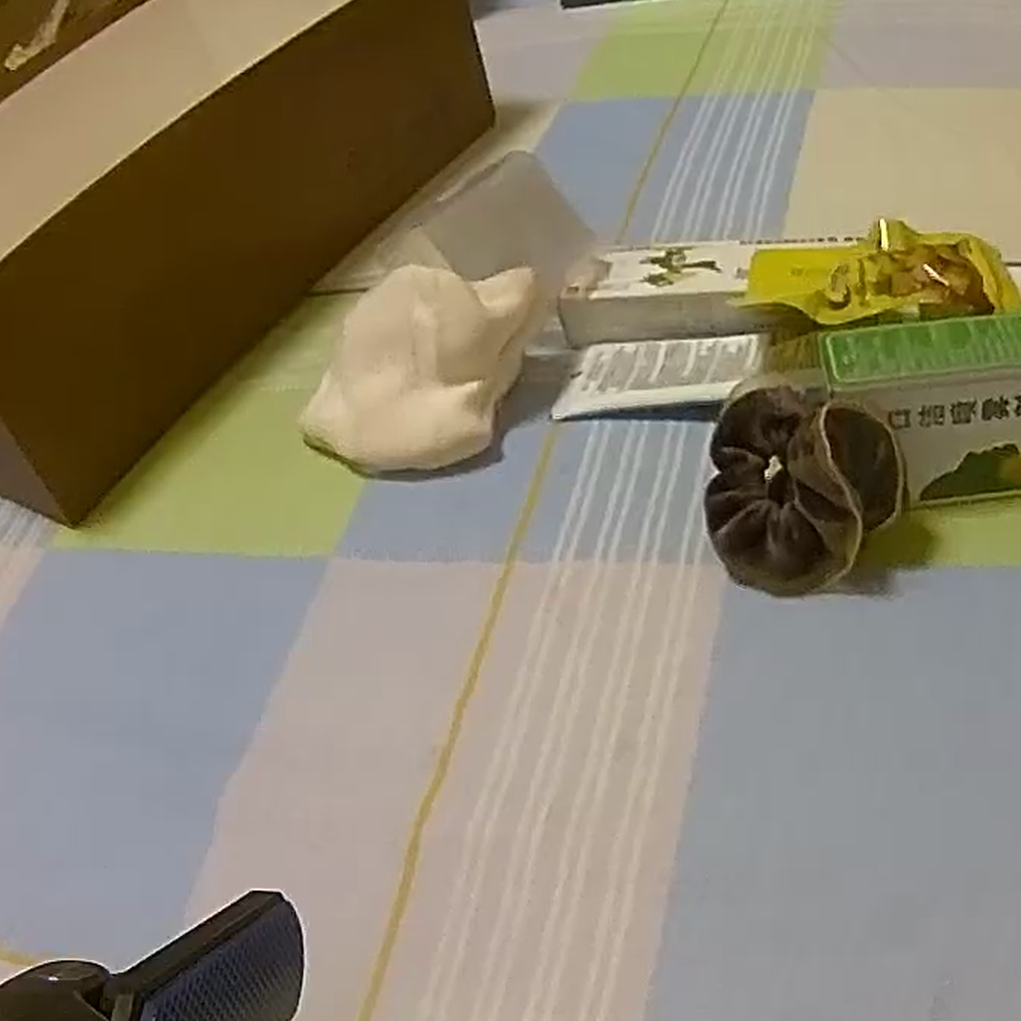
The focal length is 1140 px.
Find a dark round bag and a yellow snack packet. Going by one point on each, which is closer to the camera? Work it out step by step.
Dark round bag: at (804, 487), depth ≈ 34.3 cm
Yellow snack packet: at (903, 275), depth ≈ 39.2 cm
Depths: 34.3 < 39.2
Answer: dark round bag
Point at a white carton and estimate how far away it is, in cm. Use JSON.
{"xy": [660, 298], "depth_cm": 43.3}
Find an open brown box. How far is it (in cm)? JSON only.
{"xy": [129, 191], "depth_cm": 40.1}
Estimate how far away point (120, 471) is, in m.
0.450
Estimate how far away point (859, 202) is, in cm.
49.4
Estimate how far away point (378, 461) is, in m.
0.418
